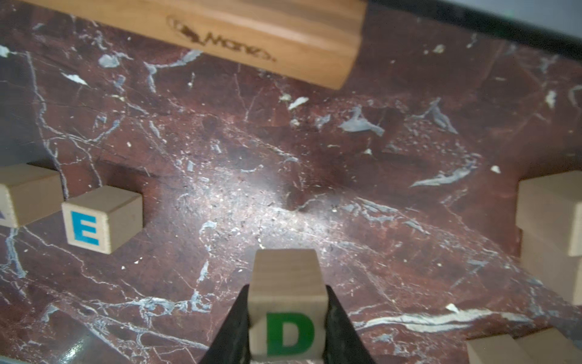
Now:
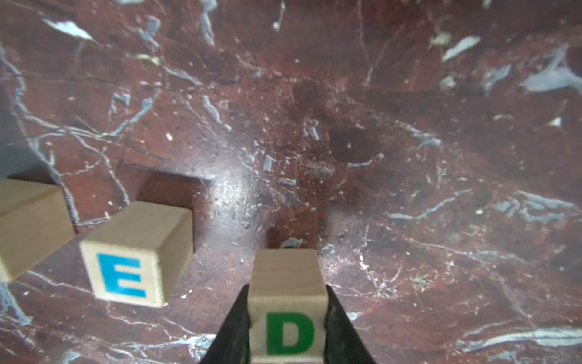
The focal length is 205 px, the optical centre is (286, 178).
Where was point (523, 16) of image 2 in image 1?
[330, 88]
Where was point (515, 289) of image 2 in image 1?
[376, 276]
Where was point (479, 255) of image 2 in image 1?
[342, 245]
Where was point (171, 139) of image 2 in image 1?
[130, 146]
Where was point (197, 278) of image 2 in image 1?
[146, 248]
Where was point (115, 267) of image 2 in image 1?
[81, 221]
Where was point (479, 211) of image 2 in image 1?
[334, 210]
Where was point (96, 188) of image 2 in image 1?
[82, 175]
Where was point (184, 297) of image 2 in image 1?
[136, 262]
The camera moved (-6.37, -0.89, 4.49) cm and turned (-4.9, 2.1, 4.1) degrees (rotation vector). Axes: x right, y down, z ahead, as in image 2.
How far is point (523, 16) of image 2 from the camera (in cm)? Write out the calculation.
Match in image 1: (330, 88)
Lens distortion: small, but non-square pixels can throw off triangulation
Estimated depth ≈ 7.0 cm
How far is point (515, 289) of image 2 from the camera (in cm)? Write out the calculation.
Match in image 1: (376, 276)
Lens distortion: small, but non-square pixels can throw off triangulation
Estimated depth ≈ 11.5 cm
